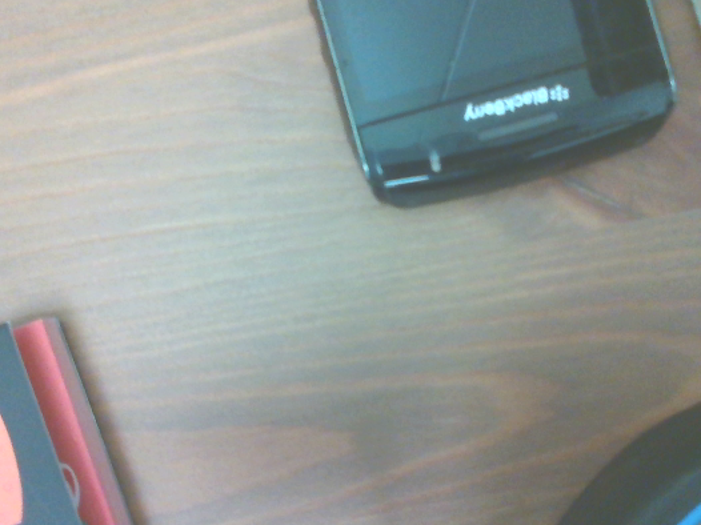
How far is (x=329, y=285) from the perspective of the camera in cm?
17.8

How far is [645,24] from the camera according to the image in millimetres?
158

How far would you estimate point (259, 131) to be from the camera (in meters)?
0.178

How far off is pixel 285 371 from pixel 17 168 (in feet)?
0.243

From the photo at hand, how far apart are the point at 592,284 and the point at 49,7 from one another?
0.134 metres

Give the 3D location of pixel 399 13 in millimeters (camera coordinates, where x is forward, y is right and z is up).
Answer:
(159, 10, 49)

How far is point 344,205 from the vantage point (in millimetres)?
177

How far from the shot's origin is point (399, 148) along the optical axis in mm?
158

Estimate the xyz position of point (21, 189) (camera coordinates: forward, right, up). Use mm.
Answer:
(179, -72, 16)

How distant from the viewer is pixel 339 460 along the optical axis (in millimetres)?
178

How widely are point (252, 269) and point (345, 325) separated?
2.4 cm

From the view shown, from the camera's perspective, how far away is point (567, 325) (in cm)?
17.7

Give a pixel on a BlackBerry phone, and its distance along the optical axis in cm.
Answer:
[489, 57], 15.8 cm

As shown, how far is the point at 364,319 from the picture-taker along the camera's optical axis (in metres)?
0.178

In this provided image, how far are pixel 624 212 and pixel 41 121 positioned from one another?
12.9 centimetres
